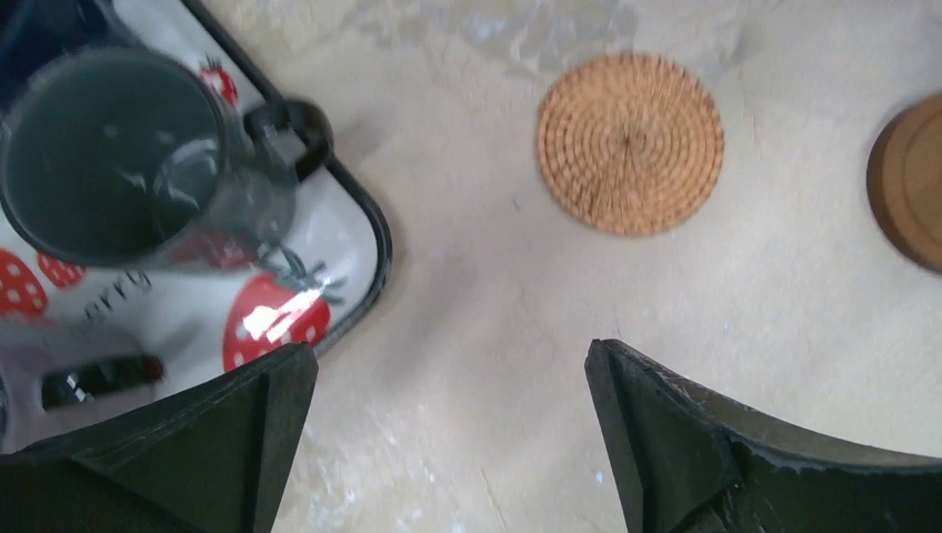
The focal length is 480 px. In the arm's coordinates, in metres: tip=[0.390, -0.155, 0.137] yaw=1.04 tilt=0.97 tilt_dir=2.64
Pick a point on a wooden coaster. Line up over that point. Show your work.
Wooden coaster: at (904, 169)
Spot straight below the gripper: (469, 346)
Offset right in the picture ≈ 0.243 m
Offset up in the picture ≈ 0.100 m
Picture right, in the arm's axes = (cos(yaw), sin(yaw)) = (cos(1.04), sin(1.04)) = (0.506, 0.862)
Picture up, in the arm's axes = (-sin(yaw), cos(yaw)) = (-0.862, 0.506)
Move = offset right * picture right + offset up * picture up = 0.243 * (0.506, 0.862) + 0.100 * (-0.862, 0.506) = (0.037, 0.260) m
Goal = tip + move = (0.390, -0.155) + (0.037, 0.260) = (0.427, 0.105) m
Length of the move = sqrt(0.037^2 + 0.260^2) = 0.263 m
Lined up before the move (within 0.02 m)? 0.263 >= 0.02, so no
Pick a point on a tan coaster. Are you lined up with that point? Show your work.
Tan coaster: at (629, 133)
Spot straight below the gripper: (469, 346)
Offset right in the picture ≈ 0.090 m
Offset up in the picture ≈ 0.121 m
Picture right, in the arm's axes = (cos(yaw), sin(yaw)) = (cos(1.04), sin(1.04)) = (0.506, 0.862)
Picture up, in the arm's axes = (-sin(yaw), cos(yaw)) = (-0.862, 0.506)
Move = offset right * picture right + offset up * picture up = 0.090 * (0.506, 0.862) + 0.121 * (-0.862, 0.506) = (-0.059, 0.139) m
Goal = tip + move = (0.390, -0.155) + (-0.059, 0.139) = (0.331, -0.016) m
Length of the move = sqrt((-0.059)^2 + 0.139^2) = 0.151 m
Lined up (within 0.02 m)? 0.151 >= 0.02, so no
